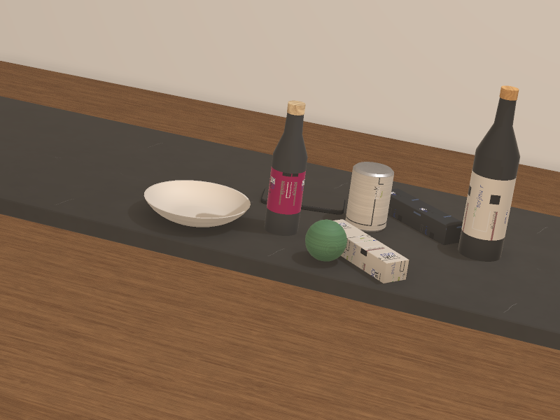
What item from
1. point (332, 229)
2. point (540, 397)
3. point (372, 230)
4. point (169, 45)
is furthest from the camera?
point (169, 45)

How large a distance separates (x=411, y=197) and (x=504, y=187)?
0.797ft

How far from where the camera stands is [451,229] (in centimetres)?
223.3

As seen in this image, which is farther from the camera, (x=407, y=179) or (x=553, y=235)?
(x=407, y=179)

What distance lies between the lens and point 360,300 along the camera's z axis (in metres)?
2.038

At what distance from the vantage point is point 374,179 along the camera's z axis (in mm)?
2215

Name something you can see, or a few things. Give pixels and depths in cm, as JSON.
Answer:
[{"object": "bottle", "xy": [288, 176], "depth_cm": 215.1}]

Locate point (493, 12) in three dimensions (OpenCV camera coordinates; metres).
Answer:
(0.939, -0.869, 5.546)

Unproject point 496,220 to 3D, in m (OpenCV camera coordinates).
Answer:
(0.371, 0.019, 2.161)

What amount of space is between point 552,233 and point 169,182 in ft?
2.360

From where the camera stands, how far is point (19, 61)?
20.698 ft

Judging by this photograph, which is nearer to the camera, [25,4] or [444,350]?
[444,350]

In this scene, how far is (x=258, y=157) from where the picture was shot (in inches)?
101.60

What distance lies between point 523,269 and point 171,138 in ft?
2.713

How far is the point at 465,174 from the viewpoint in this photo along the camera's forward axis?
5.483 metres

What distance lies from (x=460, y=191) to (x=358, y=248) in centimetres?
323.4

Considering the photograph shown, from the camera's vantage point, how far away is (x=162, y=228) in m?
2.156

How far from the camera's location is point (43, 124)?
2614mm
